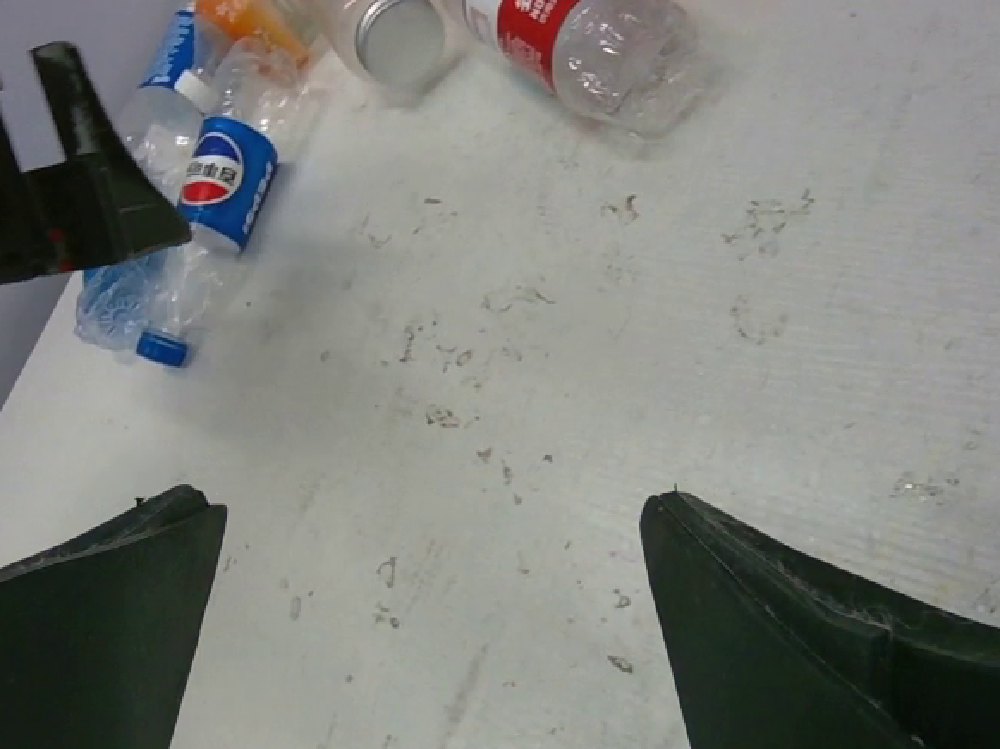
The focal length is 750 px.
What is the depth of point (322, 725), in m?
0.346
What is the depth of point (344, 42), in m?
0.454
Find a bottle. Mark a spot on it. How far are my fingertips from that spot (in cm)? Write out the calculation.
Where the fingertips would meet: at (429, 502), depth ≈ 14.9 cm
Bottle: at (250, 136), depth ≈ 50.2 cm
Ahead = object depth - fingertip depth = 50.2 - 14.9 = 35.3 cm
Right of the fingertips ≈ -12.9 cm
Down from the fingertips ≈ -20.4 cm
Total distance = √(ahead² + right² + down²) = √(35.3² + (-12.9)² + (-20.4)²) = 42.8 cm
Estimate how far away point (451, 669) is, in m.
0.320
